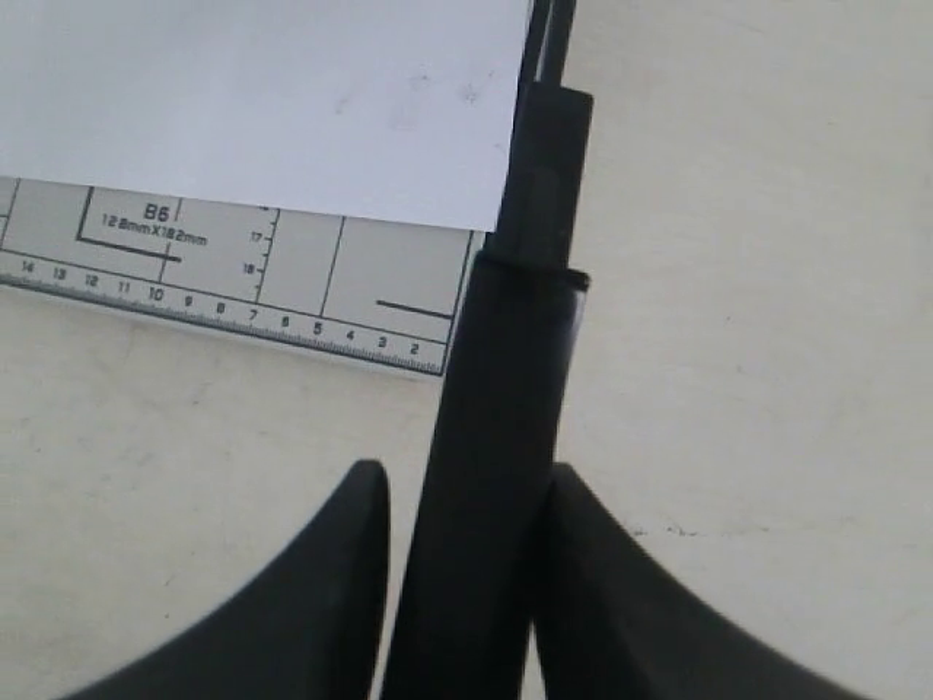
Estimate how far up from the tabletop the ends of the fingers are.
approx. 13.2cm
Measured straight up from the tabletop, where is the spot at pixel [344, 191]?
approx. 3.9cm
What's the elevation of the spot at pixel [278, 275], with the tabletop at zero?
approx. 3.7cm
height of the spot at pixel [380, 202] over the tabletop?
approx. 3.9cm
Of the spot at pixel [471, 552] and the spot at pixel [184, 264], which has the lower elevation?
the spot at pixel [184, 264]
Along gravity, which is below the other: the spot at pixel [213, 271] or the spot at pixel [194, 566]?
the spot at pixel [194, 566]
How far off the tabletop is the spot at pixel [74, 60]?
approx. 3.8cm
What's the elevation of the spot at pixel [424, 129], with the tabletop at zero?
approx. 4.0cm
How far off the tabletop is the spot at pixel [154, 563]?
approx. 0.0cm
